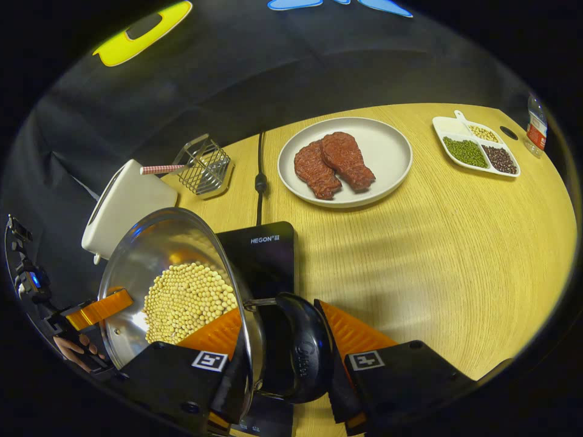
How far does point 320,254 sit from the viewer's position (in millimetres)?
224

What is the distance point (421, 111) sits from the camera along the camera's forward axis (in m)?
0.292

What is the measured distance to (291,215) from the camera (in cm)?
26.9

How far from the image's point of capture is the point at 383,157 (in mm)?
255

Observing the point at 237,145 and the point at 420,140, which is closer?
the point at 420,140

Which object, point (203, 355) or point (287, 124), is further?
point (287, 124)

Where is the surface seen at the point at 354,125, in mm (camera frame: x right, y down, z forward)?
(115, -191, 301)

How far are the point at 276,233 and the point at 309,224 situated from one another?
66 millimetres

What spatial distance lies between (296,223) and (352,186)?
0.301 ft

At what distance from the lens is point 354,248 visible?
0.693 ft

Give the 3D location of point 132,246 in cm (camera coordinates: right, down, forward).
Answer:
(-21.5, 4.2, 19.5)

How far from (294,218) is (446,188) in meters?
0.219

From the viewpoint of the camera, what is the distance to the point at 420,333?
0.425 feet

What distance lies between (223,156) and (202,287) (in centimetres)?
28.9

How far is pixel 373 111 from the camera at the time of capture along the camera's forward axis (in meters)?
0.342

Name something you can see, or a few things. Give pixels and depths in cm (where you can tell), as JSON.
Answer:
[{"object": "black cord", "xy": [260, 176]}, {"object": "cooktop", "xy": [264, 258], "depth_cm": 18.5}, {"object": "table", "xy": [443, 261], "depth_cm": 15.9}, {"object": "wire basket", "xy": [205, 167]}]

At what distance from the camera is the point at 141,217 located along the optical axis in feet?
0.956

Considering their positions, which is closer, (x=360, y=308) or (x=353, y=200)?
(x=360, y=308)
